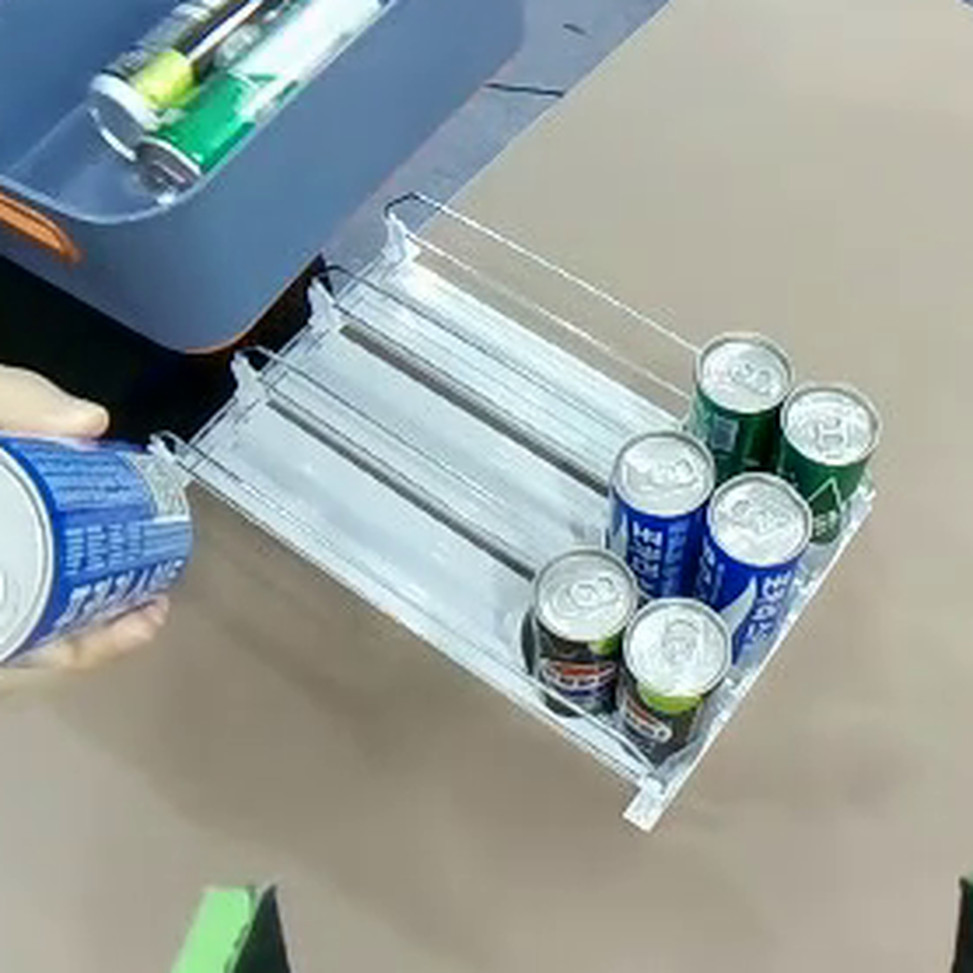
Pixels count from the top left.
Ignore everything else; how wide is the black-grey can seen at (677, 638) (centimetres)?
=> Approximately 4.8 centimeters
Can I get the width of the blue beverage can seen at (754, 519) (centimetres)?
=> Approximately 4.8 centimeters
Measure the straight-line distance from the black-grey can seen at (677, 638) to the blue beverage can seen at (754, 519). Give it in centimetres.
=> Approximately 6.9 centimeters
